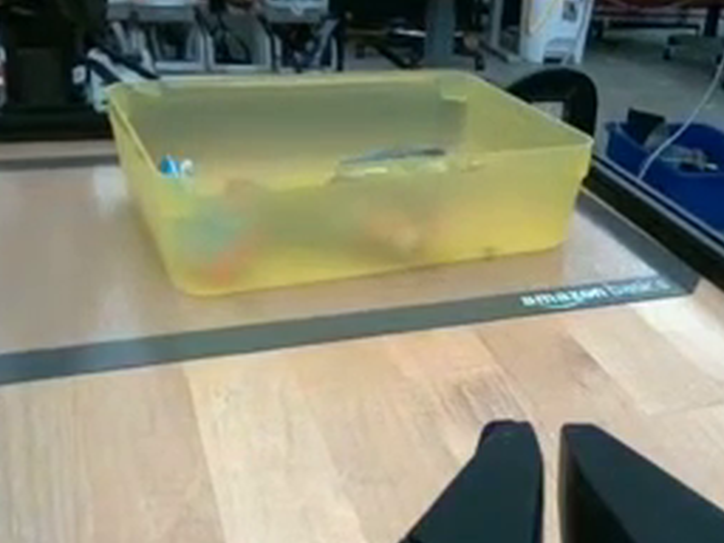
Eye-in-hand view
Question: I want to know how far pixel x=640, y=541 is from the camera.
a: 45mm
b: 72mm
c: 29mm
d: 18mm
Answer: b

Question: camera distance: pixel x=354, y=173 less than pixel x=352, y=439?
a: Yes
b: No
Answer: b

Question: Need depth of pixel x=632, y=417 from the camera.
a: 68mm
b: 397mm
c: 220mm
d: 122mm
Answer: b

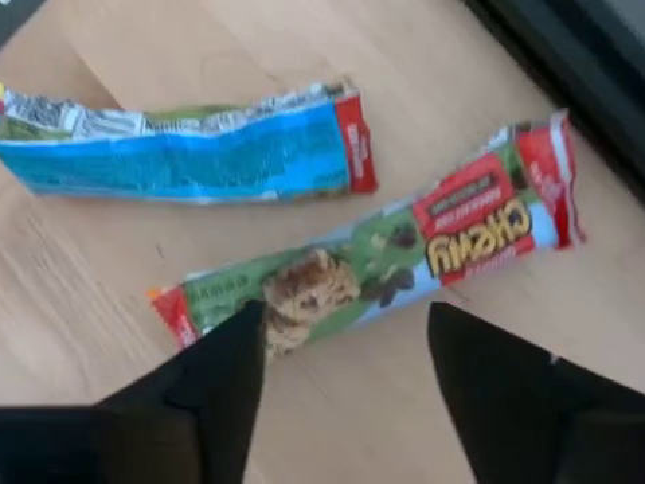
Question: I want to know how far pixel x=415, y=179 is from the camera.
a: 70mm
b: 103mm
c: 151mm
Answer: c

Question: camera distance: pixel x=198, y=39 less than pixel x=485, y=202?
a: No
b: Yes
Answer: a

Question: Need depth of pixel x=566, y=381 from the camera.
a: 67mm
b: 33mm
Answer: a

